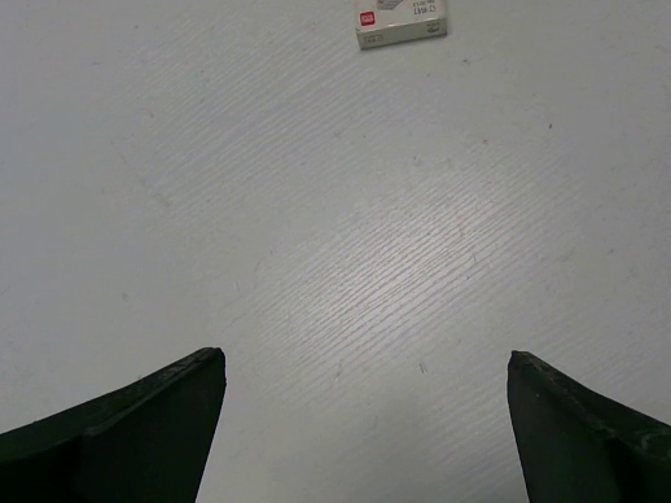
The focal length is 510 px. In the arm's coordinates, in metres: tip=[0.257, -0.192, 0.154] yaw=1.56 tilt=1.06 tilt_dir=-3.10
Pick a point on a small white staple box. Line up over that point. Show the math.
Small white staple box: pixel (393, 14)
Spot straight below the gripper: (397, 377)
Error right in the picture ≈ -0.001 m
Error up in the picture ≈ 0.215 m
Picture right, in the arm's axes = (cos(yaw), sin(yaw)) = (cos(1.56), sin(1.56)) = (0.011, 1.000)
Picture up, in the arm's axes = (-sin(yaw), cos(yaw)) = (-1.000, 0.011)
Move = error right * picture right + error up * picture up = -0.001 * (0.011, 1.000) + 0.215 * (-1.000, 0.011) = (-0.215, 0.001) m
Target = tip + move = (0.257, -0.192) + (-0.215, 0.001) = (0.042, -0.191) m
Distance to move = sqrt((-0.215)^2 + 0.001^2) = 0.215 m
Lined up before moving (within 0.02 m)? 0.215 >= 0.02, so no
